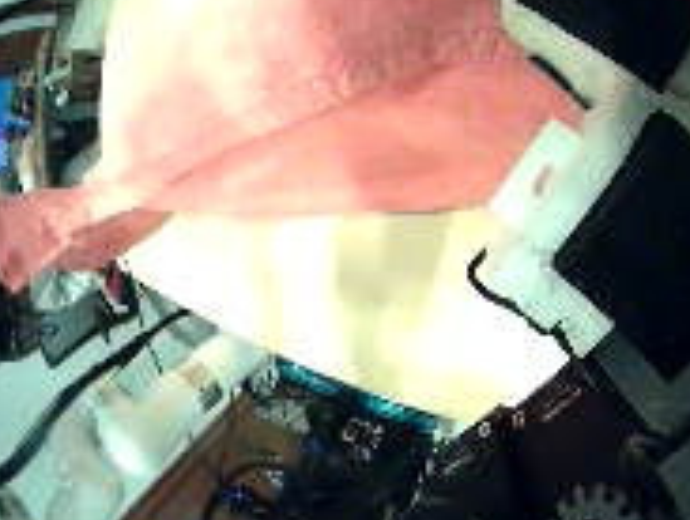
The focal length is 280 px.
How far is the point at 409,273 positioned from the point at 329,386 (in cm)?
31.5

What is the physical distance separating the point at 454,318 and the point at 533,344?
0.303ft

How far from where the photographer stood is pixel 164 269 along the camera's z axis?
52.7cm

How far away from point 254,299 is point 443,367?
28.2 cm

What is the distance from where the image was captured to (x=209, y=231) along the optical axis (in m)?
0.415

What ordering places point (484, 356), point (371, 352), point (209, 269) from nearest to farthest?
point (484, 356), point (371, 352), point (209, 269)

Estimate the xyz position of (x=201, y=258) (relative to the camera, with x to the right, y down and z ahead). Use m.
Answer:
(-0.235, -0.004, 0.447)

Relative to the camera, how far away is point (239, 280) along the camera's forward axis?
0.422m

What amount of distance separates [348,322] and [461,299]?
0.145m

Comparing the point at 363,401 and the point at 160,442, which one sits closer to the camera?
the point at 160,442

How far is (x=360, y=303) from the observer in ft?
1.094

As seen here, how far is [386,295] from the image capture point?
1.026 feet

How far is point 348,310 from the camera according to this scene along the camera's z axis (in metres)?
0.346

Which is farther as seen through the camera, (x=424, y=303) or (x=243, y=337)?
(x=243, y=337)

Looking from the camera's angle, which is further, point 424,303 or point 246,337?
point 246,337

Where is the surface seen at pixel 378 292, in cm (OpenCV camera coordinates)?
(3.7, 3.6, 31.6)

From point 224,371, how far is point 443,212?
42.7 centimetres

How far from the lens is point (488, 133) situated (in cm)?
18.9

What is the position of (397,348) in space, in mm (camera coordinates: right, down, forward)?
(63, 109, 334)

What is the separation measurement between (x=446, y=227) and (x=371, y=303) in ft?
0.415

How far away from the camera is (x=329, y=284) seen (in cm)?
34.4

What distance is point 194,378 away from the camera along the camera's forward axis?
412 millimetres

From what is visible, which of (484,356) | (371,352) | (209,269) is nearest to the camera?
(484,356)
